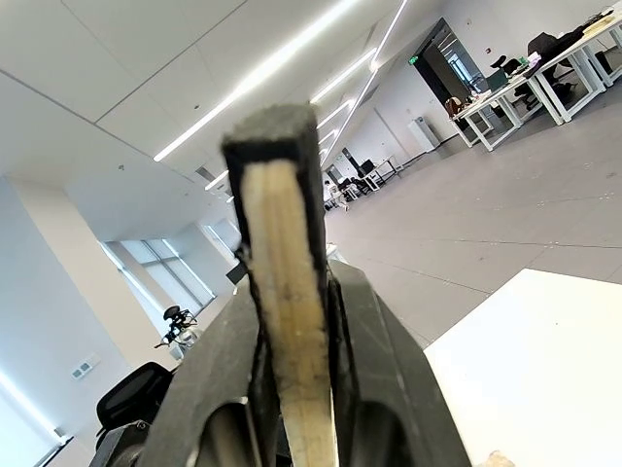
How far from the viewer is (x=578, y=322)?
47.6 centimetres

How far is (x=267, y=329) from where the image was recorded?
66mm

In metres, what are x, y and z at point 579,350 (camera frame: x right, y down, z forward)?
(0.407, 0.146, 0.438)

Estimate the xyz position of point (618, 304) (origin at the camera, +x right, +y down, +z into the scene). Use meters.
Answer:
(0.484, 0.080, 0.452)

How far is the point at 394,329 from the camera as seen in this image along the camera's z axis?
68mm

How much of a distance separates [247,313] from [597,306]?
0.64 m

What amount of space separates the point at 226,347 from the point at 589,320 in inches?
24.46

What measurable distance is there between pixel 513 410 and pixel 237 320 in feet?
1.75

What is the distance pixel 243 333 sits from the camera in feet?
0.22

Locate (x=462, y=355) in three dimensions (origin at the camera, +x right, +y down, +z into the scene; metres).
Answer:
(0.312, 0.207, 0.596)

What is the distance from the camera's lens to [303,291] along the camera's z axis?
0.06 metres

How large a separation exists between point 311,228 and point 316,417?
52mm

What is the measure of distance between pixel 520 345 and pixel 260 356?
61.2 centimetres

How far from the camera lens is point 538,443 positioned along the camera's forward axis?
377 mm

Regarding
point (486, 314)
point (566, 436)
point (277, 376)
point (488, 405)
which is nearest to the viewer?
point (277, 376)

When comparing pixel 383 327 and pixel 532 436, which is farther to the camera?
pixel 532 436

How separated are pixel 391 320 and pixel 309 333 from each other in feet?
0.07

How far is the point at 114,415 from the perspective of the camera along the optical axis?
1371 mm

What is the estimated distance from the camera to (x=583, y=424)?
1.175ft

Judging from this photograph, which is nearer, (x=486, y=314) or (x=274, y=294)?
(x=274, y=294)

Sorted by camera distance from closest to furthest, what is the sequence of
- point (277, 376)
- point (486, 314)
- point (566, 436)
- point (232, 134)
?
point (232, 134)
point (277, 376)
point (566, 436)
point (486, 314)

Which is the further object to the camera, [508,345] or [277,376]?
[508,345]

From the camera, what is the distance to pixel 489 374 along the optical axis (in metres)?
0.52
